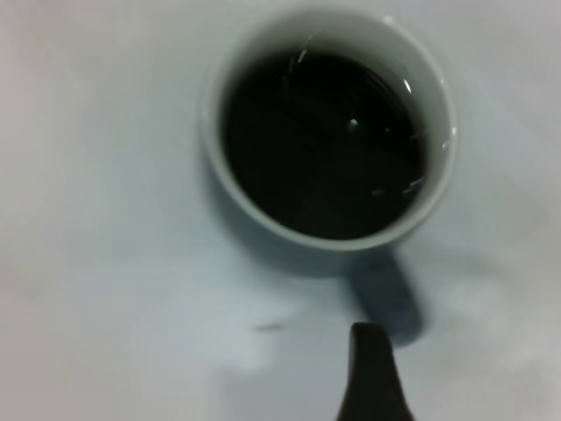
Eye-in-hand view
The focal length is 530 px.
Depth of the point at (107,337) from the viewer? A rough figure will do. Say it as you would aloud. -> two hundred fifty-three millimetres
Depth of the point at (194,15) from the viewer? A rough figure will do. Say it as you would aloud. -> two hundred seventy-nine millimetres
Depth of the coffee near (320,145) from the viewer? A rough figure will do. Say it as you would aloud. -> two hundred seventy-one millimetres
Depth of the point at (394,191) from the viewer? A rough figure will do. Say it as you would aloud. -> two hundred seventy millimetres
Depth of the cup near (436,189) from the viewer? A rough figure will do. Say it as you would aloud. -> two hundred sixty-six millimetres
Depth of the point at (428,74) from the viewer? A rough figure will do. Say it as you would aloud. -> two hundred seventy-two millimetres
